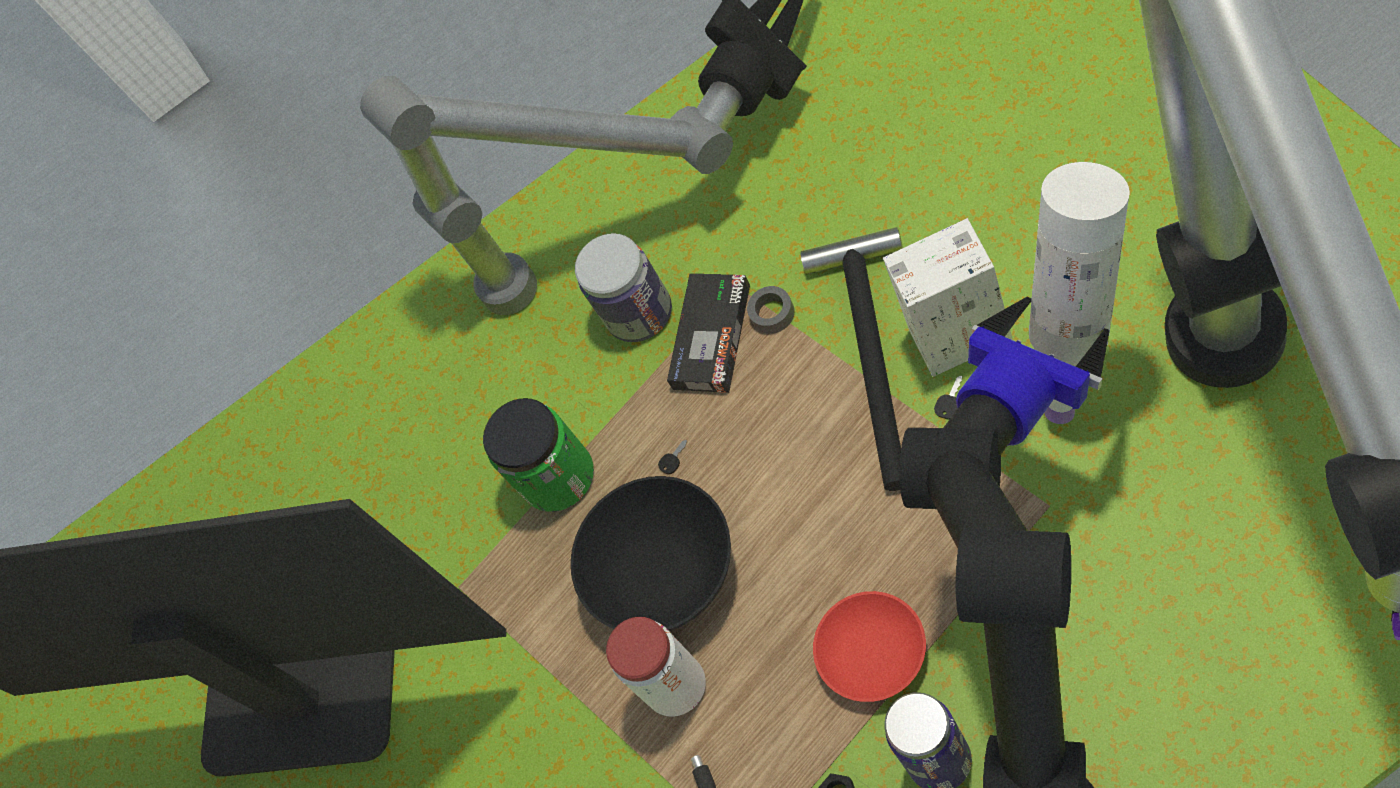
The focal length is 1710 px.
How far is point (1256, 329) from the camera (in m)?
1.682
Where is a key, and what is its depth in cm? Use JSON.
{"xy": [671, 460], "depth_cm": 184.9}
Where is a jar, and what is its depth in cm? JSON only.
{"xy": [927, 741], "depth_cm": 150.5}
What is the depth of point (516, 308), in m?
1.984
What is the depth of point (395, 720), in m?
1.811
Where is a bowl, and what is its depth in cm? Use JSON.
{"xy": [651, 553], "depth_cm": 180.6}
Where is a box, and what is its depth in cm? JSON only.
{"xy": [709, 332], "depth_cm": 188.0}
